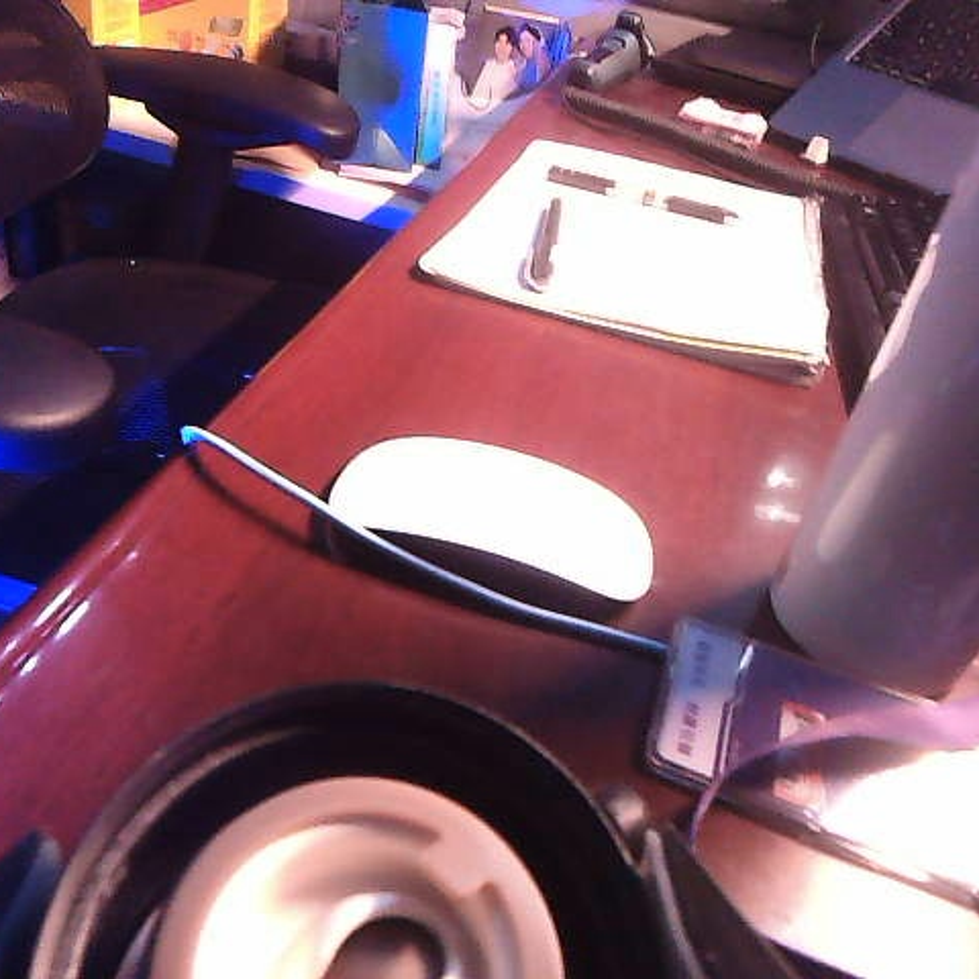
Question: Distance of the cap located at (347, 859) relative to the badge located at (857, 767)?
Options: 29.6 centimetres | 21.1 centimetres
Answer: 21.1 centimetres

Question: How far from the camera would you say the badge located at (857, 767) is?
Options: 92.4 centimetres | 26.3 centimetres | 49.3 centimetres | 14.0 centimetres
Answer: 26.3 centimetres

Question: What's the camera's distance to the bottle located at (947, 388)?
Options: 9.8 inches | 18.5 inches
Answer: 9.8 inches

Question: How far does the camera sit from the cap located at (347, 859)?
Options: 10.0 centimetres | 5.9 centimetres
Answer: 10.0 centimetres

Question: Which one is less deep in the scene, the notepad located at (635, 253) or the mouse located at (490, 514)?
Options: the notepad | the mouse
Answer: the mouse

